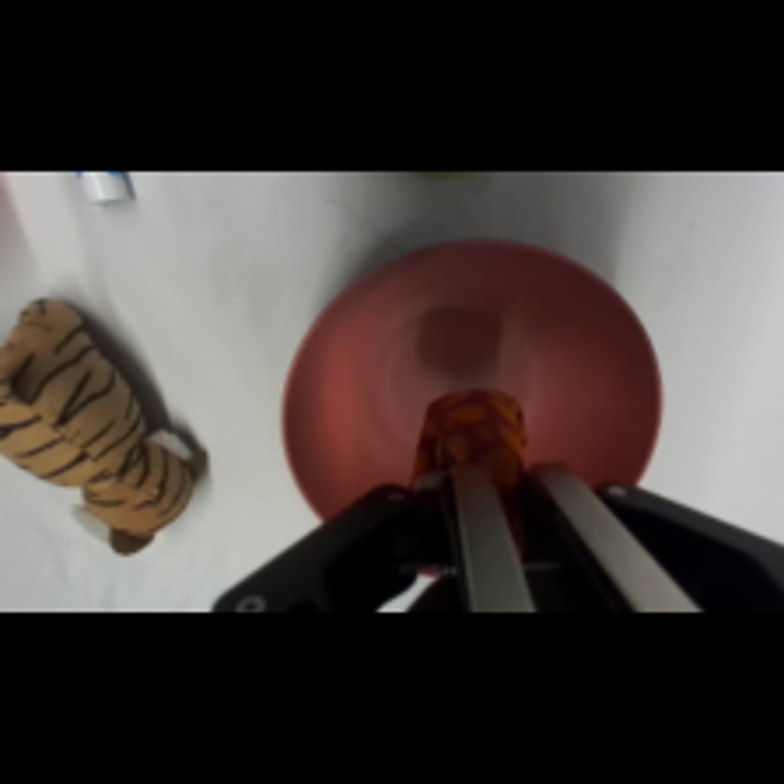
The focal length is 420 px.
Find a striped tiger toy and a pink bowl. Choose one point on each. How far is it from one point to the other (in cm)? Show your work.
Striped tiger toy: at (89, 439), depth ≈ 20.4 cm
Pink bowl: at (351, 393), depth ≈ 23.6 cm
Offset in the image plane ≈ 12.6 cm
Depth offset = 23.6 − 20.4 = 3.2 cm
Distance = √(offset in the image plane² + depth offset²) = √(12.6² + 3.2²) = 13.0 cm
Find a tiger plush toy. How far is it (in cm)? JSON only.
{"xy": [470, 421], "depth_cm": 13.9}
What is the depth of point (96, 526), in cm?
22.9
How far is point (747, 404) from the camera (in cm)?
25.0
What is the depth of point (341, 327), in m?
0.199
